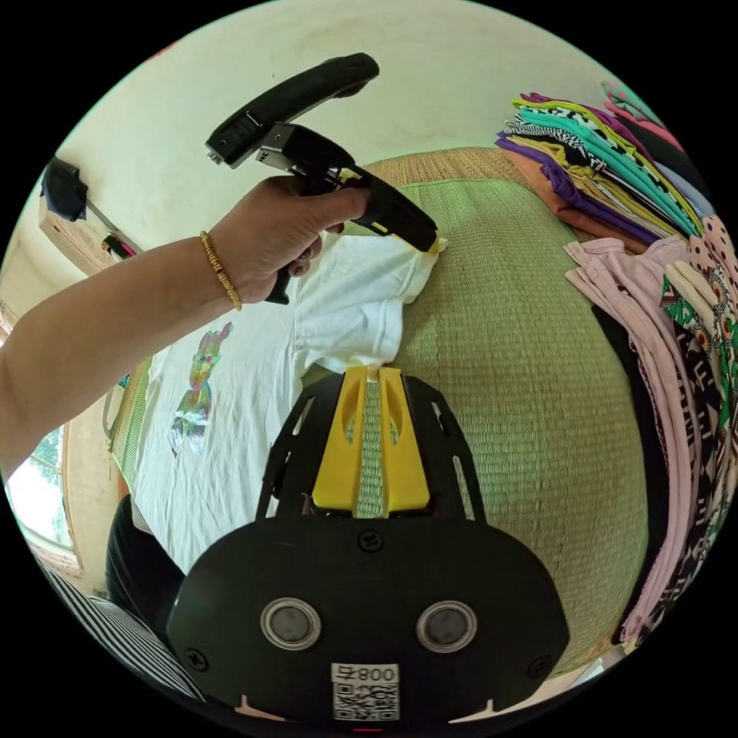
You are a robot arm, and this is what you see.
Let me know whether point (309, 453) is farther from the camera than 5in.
No.
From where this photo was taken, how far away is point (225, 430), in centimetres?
~23.5cm.
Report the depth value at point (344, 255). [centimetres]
~27.6cm.
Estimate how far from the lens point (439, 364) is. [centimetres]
~17.4cm.
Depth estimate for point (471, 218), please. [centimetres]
~22.6cm.
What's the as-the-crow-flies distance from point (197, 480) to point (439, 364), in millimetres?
~342mm.
